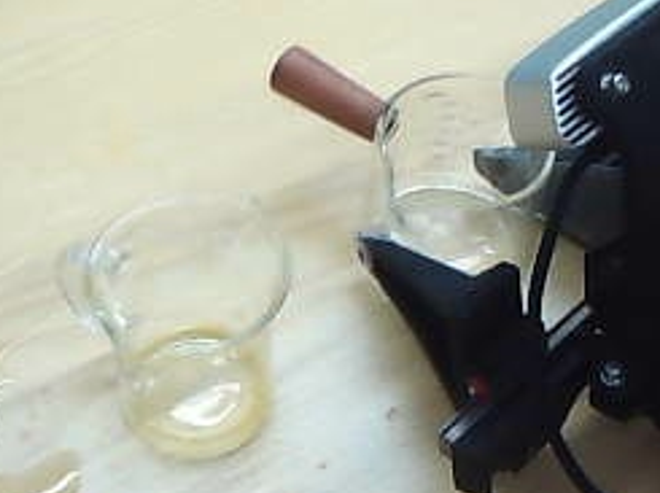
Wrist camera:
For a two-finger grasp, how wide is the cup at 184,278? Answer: 2.7 inches
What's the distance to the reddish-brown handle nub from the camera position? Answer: 17.1 inches
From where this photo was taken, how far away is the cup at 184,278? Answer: 17.0 inches
